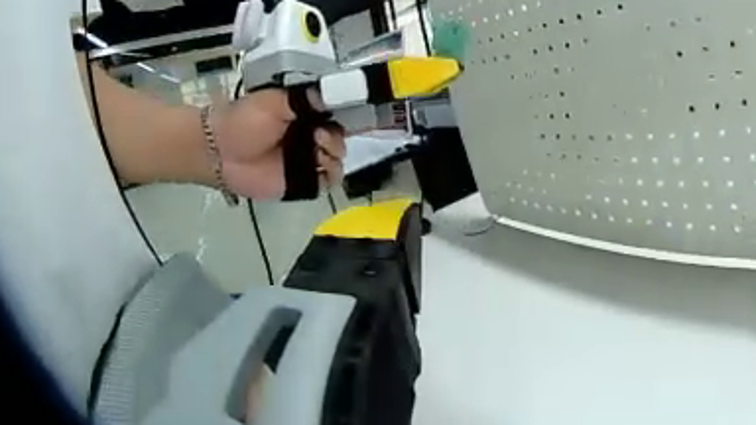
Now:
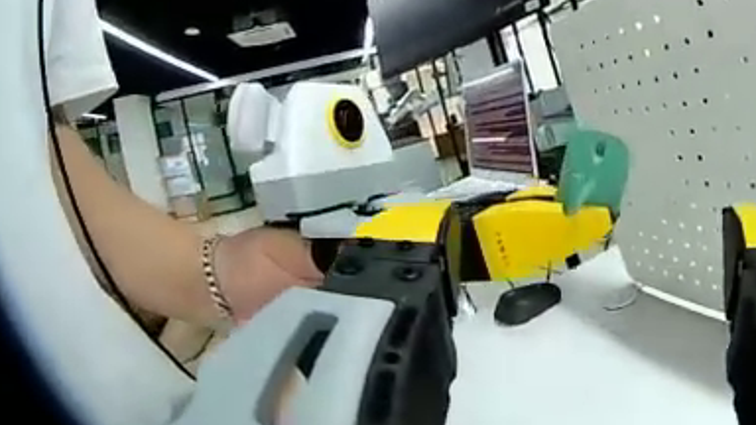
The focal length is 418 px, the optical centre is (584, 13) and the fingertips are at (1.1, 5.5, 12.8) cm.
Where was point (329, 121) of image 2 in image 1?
[303, 23]
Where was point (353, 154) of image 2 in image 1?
[314, 46]
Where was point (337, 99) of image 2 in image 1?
[306, 11]
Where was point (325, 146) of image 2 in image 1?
[300, 38]
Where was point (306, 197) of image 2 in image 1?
[288, 62]
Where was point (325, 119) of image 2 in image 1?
[301, 21]
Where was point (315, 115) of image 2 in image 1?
[296, 17]
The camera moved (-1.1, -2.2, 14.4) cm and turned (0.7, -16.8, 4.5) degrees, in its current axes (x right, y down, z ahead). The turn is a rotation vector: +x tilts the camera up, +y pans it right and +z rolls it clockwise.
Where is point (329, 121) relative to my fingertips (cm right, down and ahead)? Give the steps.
In image 1: (303, 23)
Lens distortion: too large to triangulate
Estimated depth ≈ 15.7 cm
Right of the camera ≈ -11.4 cm
Down from the camera ≈ 4.8 cm
Offset = (right, down, depth) − fingertips = (-11.4, 4.8, 15.7) − (1.1, 5.5, 12.8) = (-12.5, -0.7, 2.9) cm
Between the fingers? no
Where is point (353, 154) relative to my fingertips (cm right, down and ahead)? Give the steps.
In image 1: (314, 46)
Lens distortion: too large to triangulate
Estimated depth ≈ 16.4 cm
Right of the camera ≈ -10.7 cm
Down from the camera ≈ 6.5 cm
Offset = (right, down, depth) − fingertips = (-10.7, 6.5, 16.4) − (1.1, 5.5, 12.8) = (-11.8, 1.0, 3.6) cm
Between the fingers? no
